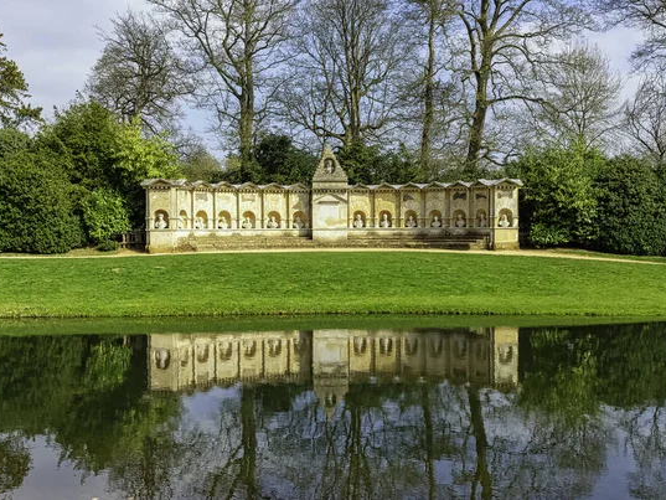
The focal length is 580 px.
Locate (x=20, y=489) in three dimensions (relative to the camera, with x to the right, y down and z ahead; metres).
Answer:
(-2.78, 2.13, 5.21)

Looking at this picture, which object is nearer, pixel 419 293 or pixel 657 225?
pixel 419 293

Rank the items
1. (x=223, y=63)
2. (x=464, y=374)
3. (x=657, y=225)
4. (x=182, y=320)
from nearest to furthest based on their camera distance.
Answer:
(x=464, y=374), (x=182, y=320), (x=657, y=225), (x=223, y=63)

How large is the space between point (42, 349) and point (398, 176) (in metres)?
23.5

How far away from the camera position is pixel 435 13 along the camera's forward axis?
31.6 meters

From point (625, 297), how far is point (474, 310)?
5271 millimetres

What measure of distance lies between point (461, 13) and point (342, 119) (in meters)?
9.28

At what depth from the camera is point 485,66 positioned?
31877 millimetres

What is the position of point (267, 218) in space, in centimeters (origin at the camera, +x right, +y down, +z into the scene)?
(-335, -158, 2985)

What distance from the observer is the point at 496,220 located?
26476 millimetres

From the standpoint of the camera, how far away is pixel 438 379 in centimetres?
866

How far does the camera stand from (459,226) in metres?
28.5

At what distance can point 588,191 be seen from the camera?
26.3 metres

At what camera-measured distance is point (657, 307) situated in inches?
600

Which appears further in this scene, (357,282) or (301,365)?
(357,282)

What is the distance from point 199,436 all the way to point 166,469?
0.85 m

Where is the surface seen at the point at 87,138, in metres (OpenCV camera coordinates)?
(-11.73, -5.33, 27.97)

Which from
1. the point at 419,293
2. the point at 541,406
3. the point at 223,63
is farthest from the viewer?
the point at 223,63

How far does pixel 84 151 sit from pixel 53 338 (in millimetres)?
18235

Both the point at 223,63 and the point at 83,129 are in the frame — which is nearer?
the point at 83,129

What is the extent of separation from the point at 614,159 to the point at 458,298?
52.2 ft

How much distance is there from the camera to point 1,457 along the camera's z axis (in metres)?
5.92

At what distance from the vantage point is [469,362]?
9.66 meters
